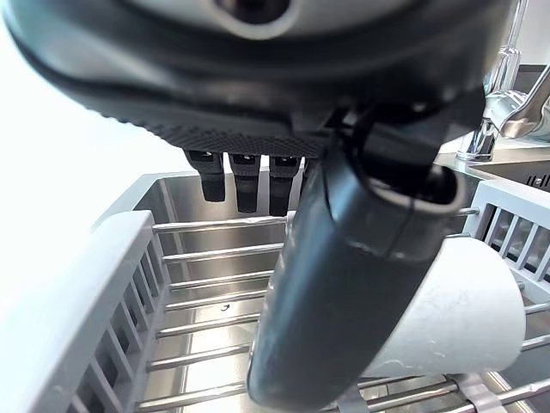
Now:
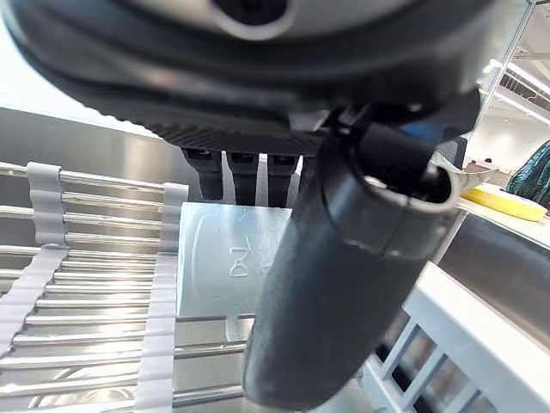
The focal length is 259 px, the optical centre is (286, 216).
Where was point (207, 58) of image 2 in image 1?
on the gripper
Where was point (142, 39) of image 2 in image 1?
on the gripper
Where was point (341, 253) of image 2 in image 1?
on the gripper
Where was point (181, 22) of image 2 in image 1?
on the gripper
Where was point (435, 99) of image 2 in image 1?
on the gripper
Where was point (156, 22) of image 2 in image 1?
on the gripper
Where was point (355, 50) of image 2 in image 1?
on the gripper
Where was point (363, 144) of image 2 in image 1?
on the gripper
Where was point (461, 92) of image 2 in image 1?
on the gripper
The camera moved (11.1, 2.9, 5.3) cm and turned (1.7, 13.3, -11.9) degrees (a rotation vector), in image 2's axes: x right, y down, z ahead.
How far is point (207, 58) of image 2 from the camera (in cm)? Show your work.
Same point in image 1: it moves with the camera, so can't triangulate
Depth ≈ 4.2 cm
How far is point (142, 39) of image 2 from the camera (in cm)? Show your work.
Same point in image 1: it moves with the camera, so can't triangulate
Depth ≈ 3.9 cm
